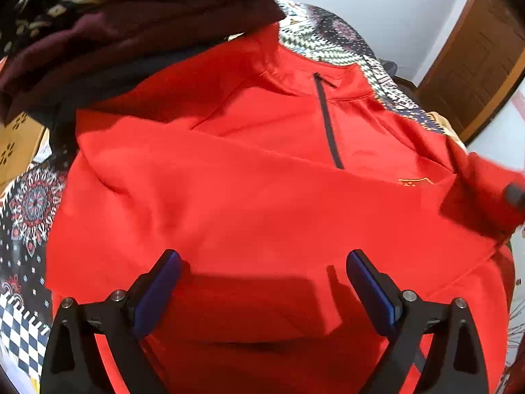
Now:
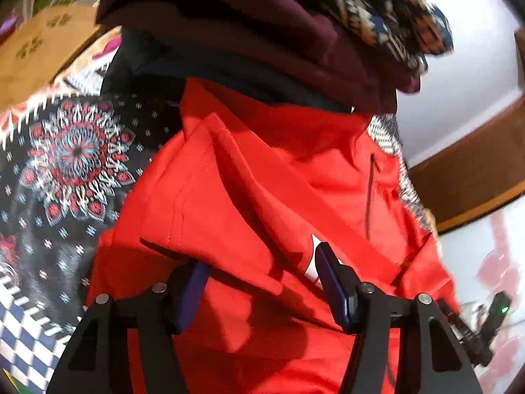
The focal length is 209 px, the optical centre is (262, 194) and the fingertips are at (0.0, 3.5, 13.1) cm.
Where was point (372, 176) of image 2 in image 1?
[323, 96]
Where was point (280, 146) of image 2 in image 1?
[177, 117]
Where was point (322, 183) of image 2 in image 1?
[247, 127]
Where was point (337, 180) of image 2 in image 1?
[269, 117]
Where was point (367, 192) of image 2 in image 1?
[323, 115]
